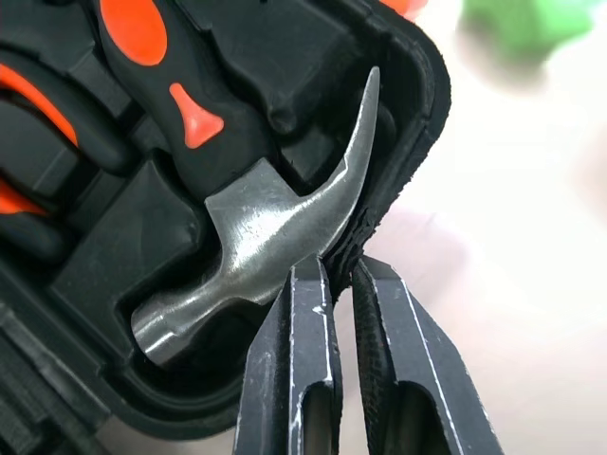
Say the depth of the hammer at pixel [257, 246]. Tell me briefly.
Answer:
Measured from the camera, the hammer at pixel [257, 246] is 10 centimetres away.
dist point [47, 87] to the hammer at pixel [257, 246]? Tell me briefly.
Answer:
The direct distance between point [47, 87] and the hammer at pixel [257, 246] works out to 9 centimetres.
depth from camera for point [215, 25]
Tell me briefly.
Answer:
In camera coordinates, point [215, 25] has a depth of 11 centimetres.
Depth to point [108, 54], please. Tell me briefly.
Answer:
Point [108, 54] lies at roughly 12 centimetres from the camera.
